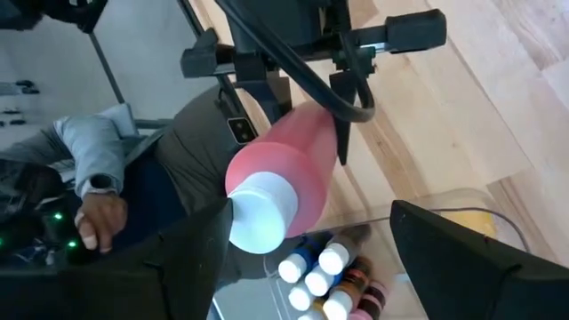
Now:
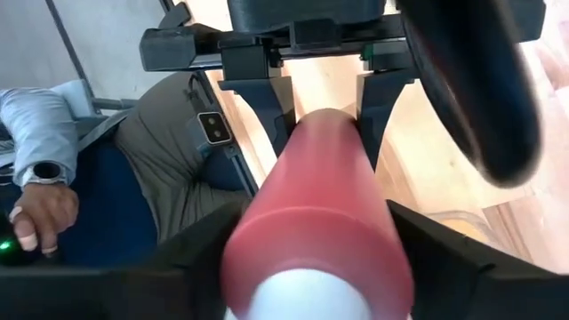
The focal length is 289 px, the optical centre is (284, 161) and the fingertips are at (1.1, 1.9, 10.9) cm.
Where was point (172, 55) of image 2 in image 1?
[202, 66]
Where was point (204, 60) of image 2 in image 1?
[222, 68]
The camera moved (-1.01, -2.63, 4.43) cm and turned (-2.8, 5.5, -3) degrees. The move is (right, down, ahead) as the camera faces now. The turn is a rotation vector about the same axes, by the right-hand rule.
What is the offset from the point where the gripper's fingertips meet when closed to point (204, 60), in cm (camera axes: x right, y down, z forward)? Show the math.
Same point in image 1: (222, 68)
Lens distortion: small, but the shift is too small to rely on once the turn is undone
Depth by eye ≈ 15.2 cm
Right of the camera = (x - centre x) * depth / focal length = (204 - 284) * 15.2 / 289 = -4.2 cm
Down from the camera = (y - centre y) * depth / focal length = (60 - 161) * 15.2 / 289 = -5.3 cm
From the fingertips = (right, down, depth) - fingertips = (-4.2, -5.3, 15.2) - (1.1, 1.9, 10.9) = (-5.3, -7.2, 4.3) cm
Between the fingers? no
